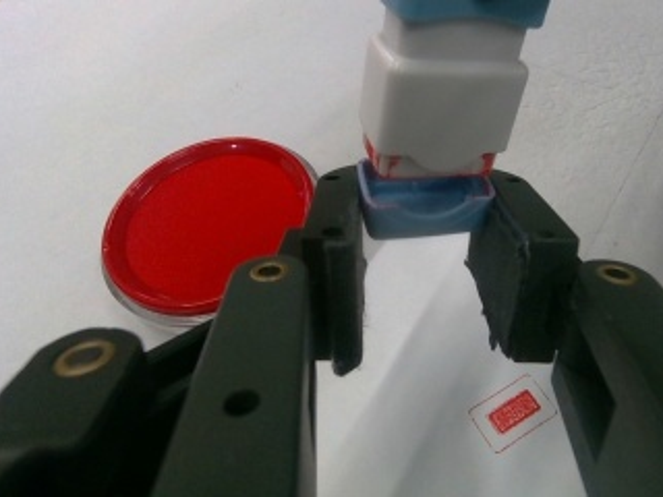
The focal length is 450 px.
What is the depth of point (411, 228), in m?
0.098
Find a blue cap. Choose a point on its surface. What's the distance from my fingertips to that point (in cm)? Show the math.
Where the fingertips would meet: at (407, 229), depth ≈ 10.8 cm
Blue cap: at (425, 212), depth ≈ 9.5 cm
Forward = object depth - fingertip depth = 9.5 - 10.8 = -1.3 cm
Right of the fingertips ≈ 0.3 cm
Down from the fingertips ≈ -0.3 cm
Total distance = √(forward² + right² + down²) = √((-1.3)² + 0.3² + (-0.3)²) = 1.4 cm
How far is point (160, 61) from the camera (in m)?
0.241
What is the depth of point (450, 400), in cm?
13.2
